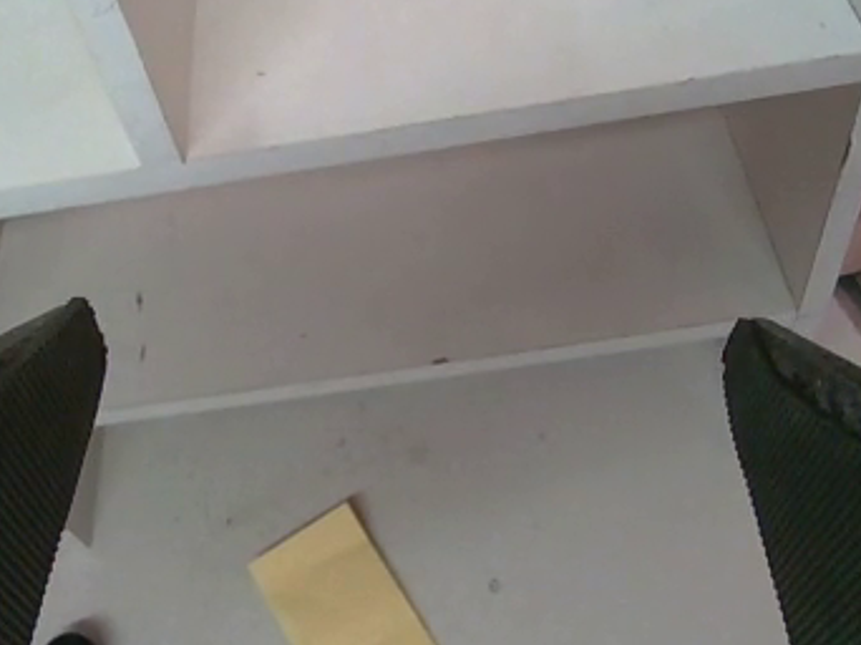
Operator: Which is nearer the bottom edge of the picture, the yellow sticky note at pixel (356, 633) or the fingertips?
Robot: the yellow sticky note at pixel (356, 633)
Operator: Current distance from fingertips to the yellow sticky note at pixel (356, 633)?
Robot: 31.7 centimetres
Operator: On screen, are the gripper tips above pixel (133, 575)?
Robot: yes
